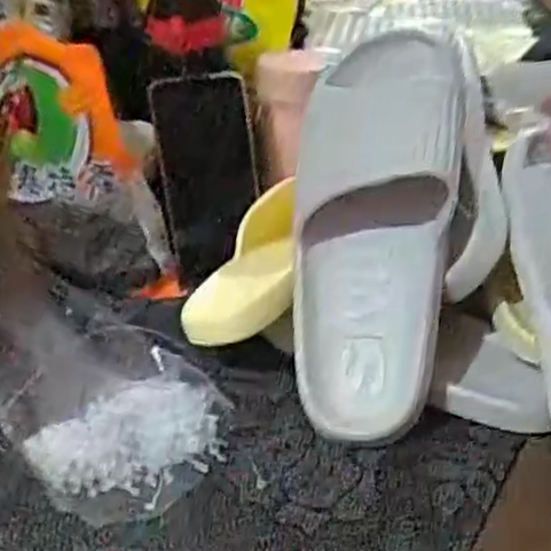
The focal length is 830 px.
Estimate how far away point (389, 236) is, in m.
0.505
